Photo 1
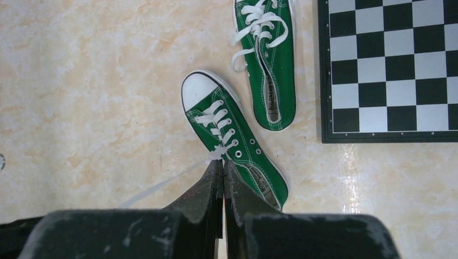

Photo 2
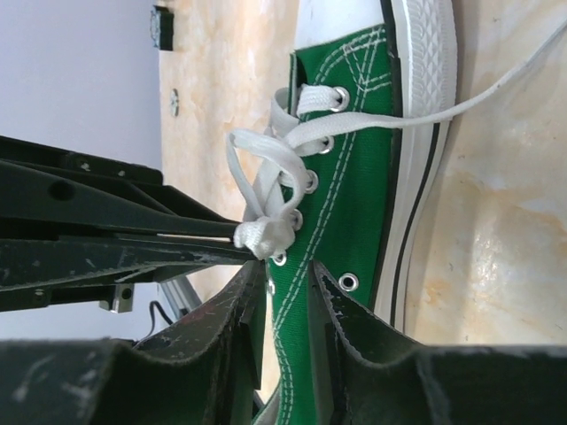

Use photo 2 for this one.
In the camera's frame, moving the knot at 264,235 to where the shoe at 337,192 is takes 2.8 centimeters to the right, 1.6 centimeters up and 0.5 centimeters forward.
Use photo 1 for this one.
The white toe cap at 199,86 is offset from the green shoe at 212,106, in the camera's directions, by 2.2 centimeters to the left, 3.4 centimeters up and 1.2 centimeters forward.
